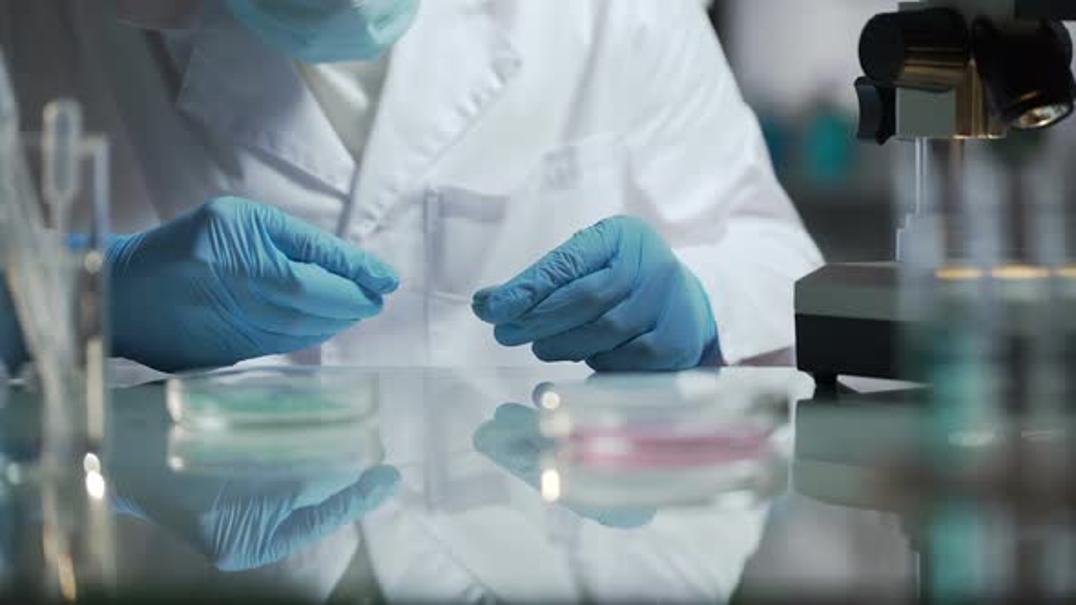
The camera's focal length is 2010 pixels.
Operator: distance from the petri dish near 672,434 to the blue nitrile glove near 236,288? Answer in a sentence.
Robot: Measured point to point, the petri dish near 672,434 and the blue nitrile glove near 236,288 are 0.44 m apart.
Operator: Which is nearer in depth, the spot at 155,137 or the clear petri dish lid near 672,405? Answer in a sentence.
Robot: When the spot at 155,137 and the clear petri dish lid near 672,405 are compared by distance to the camera, the closer is the clear petri dish lid near 672,405.
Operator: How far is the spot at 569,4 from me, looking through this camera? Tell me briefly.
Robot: The spot at 569,4 sits 1.49 m from the camera.
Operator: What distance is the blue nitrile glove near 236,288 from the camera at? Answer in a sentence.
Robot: The camera sees the blue nitrile glove near 236,288 at a depth of 1.10 m.
